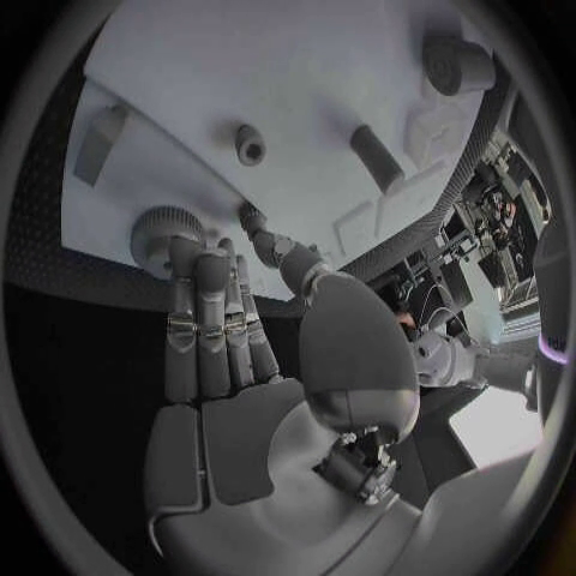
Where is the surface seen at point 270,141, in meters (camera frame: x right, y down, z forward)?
(-0.007, -0.060, 0.070)

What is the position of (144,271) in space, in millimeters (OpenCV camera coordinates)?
(-137, -12, 124)

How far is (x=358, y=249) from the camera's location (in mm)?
263

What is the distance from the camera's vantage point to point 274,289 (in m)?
0.29

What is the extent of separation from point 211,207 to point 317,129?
80 mm

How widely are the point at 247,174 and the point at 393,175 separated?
0.258 ft

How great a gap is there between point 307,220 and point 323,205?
0.02 meters

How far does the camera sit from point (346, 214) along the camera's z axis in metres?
0.17

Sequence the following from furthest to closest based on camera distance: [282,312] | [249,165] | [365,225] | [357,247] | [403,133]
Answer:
[282,312] → [357,247] → [365,225] → [403,133] → [249,165]

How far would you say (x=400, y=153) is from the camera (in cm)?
10.8

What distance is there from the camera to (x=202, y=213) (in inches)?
4.09

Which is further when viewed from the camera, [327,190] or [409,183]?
[409,183]

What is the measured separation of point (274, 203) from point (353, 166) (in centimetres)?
6.4

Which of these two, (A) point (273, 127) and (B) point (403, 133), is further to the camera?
(B) point (403, 133)

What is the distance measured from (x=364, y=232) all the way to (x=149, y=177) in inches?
9.71

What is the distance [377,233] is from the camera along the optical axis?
23.5 cm

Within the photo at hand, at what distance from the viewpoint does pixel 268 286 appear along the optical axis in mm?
266

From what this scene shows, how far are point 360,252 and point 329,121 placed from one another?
0.25 metres

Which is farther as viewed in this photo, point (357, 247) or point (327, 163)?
point (357, 247)

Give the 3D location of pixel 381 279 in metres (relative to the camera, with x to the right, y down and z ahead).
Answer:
(0.834, -0.057, 1.239)

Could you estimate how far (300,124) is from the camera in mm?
66

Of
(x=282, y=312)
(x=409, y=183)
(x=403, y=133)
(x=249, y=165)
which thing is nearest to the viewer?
(x=249, y=165)

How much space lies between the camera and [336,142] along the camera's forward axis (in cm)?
8.1
